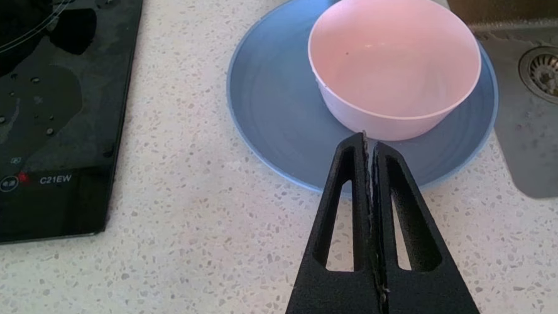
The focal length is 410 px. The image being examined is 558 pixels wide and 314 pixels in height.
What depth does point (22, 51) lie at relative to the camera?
37.3 centimetres

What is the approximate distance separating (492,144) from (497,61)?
0.40 m

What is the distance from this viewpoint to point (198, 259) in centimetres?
27.4

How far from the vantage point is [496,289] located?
0.24 meters

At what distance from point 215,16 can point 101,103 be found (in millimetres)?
126

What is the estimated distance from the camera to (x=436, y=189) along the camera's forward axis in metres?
0.28

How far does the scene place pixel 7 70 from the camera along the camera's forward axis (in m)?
0.36

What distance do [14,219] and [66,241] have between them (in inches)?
1.55

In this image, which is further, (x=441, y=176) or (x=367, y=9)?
(x=367, y=9)

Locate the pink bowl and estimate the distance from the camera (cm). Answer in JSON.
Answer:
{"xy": [394, 54], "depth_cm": 32.4}

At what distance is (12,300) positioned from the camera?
0.27 metres

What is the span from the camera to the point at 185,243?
28.1cm

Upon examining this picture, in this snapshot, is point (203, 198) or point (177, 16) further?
point (177, 16)

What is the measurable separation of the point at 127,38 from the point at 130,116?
0.08 metres

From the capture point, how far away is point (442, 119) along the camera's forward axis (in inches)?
10.39

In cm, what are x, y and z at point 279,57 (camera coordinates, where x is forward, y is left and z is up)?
(33.7, -0.2, 8.1)

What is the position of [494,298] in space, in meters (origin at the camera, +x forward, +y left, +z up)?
(0.240, -0.135, -0.089)
